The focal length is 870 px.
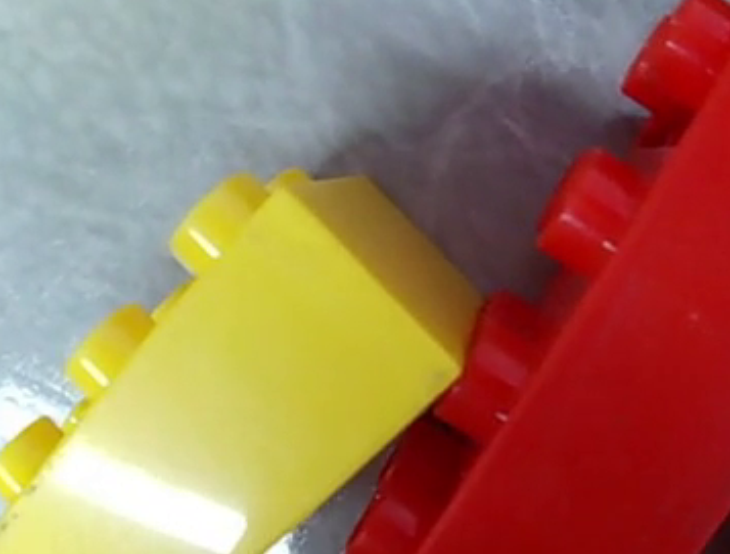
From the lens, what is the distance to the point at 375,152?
0.306 feet

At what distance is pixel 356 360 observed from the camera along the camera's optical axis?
0.06m

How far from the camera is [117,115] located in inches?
3.87

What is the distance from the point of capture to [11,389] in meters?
0.11

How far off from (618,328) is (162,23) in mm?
64

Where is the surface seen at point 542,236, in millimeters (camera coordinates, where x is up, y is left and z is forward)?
(3, -13, 65)

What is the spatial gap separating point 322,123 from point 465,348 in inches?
1.49

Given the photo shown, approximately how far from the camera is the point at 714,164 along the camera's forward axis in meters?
0.06

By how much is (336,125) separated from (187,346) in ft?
0.12

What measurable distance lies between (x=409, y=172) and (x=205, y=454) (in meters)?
0.04

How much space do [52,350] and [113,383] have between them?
41 mm

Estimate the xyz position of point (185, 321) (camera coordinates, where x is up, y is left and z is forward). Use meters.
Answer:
(-0.003, 0.014, 0.066)

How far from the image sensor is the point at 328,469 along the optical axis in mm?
66

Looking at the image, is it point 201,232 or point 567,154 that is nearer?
point 201,232

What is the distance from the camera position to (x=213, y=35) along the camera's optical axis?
0.10 meters

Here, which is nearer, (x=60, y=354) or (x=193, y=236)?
(x=193, y=236)

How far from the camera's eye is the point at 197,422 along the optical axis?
0.221ft

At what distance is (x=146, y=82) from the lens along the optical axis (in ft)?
0.32

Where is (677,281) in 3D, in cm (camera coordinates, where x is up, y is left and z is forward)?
(0.0, -2.2, 5.9)

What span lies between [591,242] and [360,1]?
0.04m
